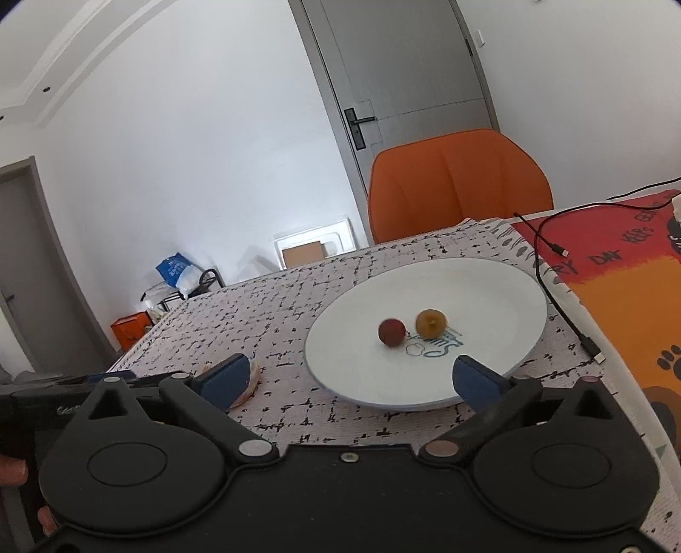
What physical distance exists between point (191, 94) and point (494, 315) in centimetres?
202.7

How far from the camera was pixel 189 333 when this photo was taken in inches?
18.27

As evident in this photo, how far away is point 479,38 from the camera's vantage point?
1156 mm

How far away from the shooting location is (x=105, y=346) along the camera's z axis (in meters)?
2.113

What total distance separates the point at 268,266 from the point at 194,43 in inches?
60.81

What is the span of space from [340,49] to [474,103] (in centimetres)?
77.1

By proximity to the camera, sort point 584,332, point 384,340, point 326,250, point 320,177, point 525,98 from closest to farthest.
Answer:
point 584,332 < point 384,340 < point 525,98 < point 320,177 < point 326,250

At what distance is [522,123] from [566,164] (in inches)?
14.72

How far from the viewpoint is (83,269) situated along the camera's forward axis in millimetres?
1993

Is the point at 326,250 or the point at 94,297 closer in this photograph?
the point at 326,250

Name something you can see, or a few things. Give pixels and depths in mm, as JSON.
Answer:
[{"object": "white plate", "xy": [468, 289], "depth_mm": 301}, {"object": "small yellow fruit", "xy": [431, 322], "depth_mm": 269}, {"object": "small red fruit", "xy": [392, 332], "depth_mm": 272}]

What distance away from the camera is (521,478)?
0.141 ft

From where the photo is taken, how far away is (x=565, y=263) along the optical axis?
0.321m

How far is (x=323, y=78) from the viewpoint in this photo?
4.714 feet

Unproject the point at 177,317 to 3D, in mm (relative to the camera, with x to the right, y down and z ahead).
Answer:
(-334, 71, 552)

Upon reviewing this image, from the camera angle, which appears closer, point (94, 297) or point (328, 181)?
point (328, 181)

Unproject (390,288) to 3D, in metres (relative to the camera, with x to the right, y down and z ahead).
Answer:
(0.043, 0.008, 0.336)

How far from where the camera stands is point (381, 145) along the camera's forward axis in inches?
61.81
